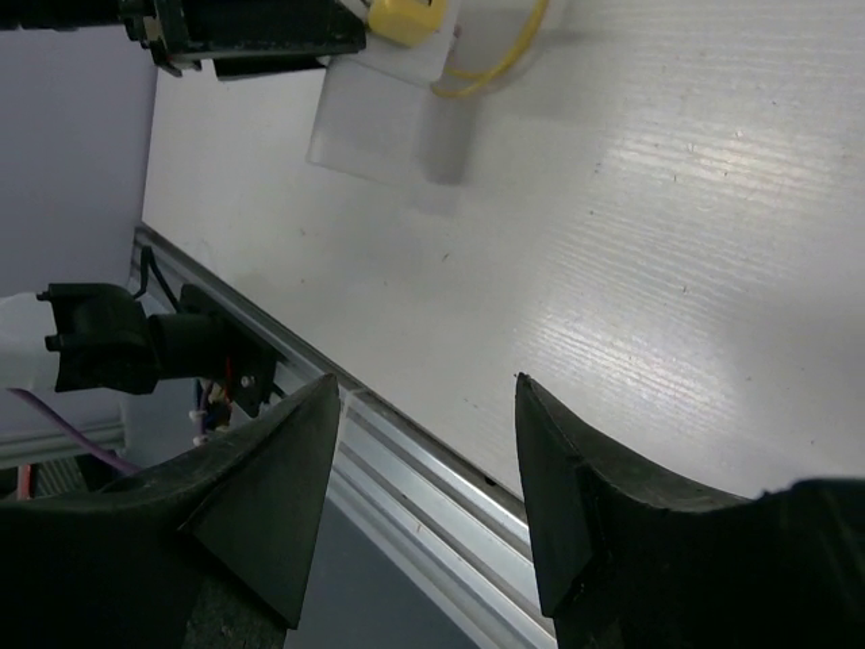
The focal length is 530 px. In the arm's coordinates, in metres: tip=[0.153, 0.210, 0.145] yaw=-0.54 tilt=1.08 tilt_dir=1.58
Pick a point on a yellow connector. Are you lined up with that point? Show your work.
Yellow connector: at (403, 23)
Where the gripper would land if it went straight down: (643, 356)
Error right in the image ≈ -0.082 m
Error up in the image ≈ 0.156 m
Image right, in the arm's axes = (cos(yaw), sin(yaw)) = (cos(-0.54), sin(-0.54)) = (0.858, -0.514)
Image up, in the arm's axes = (-sin(yaw), cos(yaw)) = (0.514, 0.858)
Move = error right × image right + error up × image up = -0.082 × (0.858, -0.514) + 0.156 × (0.514, 0.858) = (0.010, 0.176) m
Goal = tip + move = (0.153, 0.210) + (0.010, 0.176) = (0.163, 0.386) m
Distance to move = √(0.010² + 0.176²) = 0.176 m
Lined up (within 0.02 m)? 0.176 ≥ 0.02, so no
